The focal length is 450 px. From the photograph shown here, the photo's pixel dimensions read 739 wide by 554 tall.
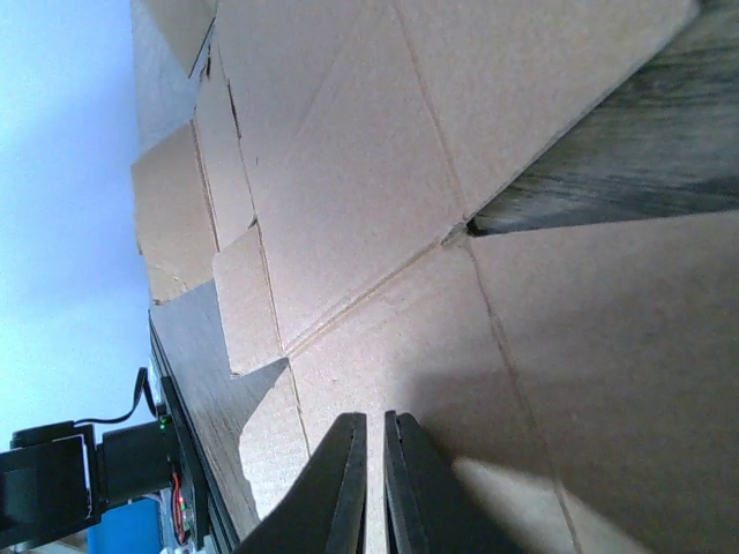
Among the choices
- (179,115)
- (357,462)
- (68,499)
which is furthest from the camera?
(68,499)

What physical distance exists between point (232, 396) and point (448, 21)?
0.22 m

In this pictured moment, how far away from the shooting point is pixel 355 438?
8.2 centimetres

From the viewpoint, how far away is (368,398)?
11.1 centimetres

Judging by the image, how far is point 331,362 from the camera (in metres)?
0.13

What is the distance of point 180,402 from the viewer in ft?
1.41

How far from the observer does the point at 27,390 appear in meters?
0.62

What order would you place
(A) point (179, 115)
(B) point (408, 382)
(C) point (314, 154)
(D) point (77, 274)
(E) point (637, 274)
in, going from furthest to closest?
(D) point (77, 274) > (A) point (179, 115) > (C) point (314, 154) > (B) point (408, 382) > (E) point (637, 274)

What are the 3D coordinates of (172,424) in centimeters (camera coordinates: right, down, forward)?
(-18.2, 13.7, 41.7)

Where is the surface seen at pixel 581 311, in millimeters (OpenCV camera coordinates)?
(29, 5, 61)

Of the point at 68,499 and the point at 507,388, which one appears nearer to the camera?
the point at 507,388

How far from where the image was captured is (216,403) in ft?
0.94

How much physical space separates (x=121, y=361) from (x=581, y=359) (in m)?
0.74

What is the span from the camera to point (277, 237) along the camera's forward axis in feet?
0.51

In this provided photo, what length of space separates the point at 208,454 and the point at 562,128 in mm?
342

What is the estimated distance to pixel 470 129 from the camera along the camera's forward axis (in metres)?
0.07

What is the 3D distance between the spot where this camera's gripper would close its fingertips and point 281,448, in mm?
94

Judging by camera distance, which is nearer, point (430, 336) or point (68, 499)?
point (430, 336)

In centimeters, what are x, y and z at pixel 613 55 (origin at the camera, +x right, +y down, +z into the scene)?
(3.0, -2.7, 5.4)

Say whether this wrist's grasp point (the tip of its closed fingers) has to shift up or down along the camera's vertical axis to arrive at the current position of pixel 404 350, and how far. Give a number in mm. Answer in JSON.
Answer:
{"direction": "up", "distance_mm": 19}

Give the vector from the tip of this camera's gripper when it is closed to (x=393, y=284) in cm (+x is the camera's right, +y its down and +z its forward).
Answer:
(0.4, -3.3, 0.3)

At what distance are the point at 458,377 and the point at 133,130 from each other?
0.66m

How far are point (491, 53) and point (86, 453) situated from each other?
43.9 centimetres

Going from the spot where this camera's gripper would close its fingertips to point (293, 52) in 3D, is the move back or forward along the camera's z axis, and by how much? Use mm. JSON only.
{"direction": "forward", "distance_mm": 39}

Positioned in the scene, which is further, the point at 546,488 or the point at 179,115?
the point at 179,115

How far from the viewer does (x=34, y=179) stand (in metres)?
0.57

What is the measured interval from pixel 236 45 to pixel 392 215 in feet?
0.43
